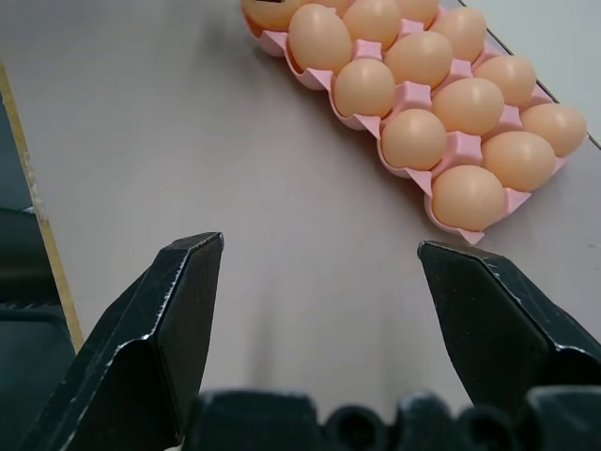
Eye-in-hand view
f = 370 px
closest to lens, point x=279, y=314 or point x=531, y=312	point x=531, y=312
point x=302, y=377-point x=380, y=36 closer to camera	point x=302, y=377
nearer item, point x=320, y=134 vs point x=299, y=296	point x=299, y=296
depth to point x=525, y=183	21.6 cm
